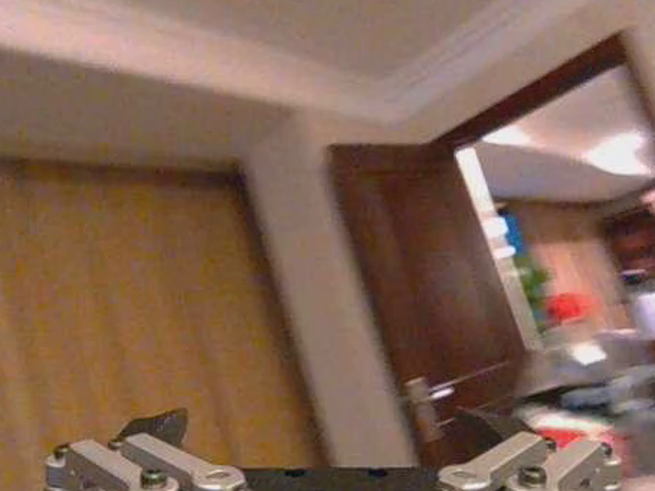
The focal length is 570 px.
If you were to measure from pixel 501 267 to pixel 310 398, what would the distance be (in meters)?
1.188

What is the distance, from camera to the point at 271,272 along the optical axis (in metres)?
3.144

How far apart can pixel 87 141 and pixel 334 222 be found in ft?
3.518

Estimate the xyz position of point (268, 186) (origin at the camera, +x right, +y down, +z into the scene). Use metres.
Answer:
(-0.280, -0.275, 2.682)

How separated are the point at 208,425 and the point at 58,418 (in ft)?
2.258

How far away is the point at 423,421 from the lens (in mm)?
2134

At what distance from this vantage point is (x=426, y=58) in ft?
9.493

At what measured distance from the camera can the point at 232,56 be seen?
2332mm

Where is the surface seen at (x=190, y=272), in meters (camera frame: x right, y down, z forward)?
(-0.687, 0.137, 2.806)

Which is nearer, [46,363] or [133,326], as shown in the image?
[46,363]

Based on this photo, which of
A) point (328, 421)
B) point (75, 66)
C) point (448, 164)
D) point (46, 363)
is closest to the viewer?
point (75, 66)

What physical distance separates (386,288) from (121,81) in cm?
123.8

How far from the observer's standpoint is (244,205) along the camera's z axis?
3247 mm

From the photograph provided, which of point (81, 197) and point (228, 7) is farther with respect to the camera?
point (81, 197)

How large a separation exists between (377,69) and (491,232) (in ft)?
3.257

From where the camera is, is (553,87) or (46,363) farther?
(553,87)

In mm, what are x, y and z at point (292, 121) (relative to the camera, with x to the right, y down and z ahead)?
(-156, -548, 2558)

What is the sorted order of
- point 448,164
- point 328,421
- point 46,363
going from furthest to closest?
point 448,164, point 328,421, point 46,363

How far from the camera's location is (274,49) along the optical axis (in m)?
2.491

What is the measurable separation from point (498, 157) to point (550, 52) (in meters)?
0.525

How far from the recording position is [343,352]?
240.5 centimetres

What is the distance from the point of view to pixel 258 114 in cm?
248.5

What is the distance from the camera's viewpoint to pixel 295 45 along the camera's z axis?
2512 millimetres
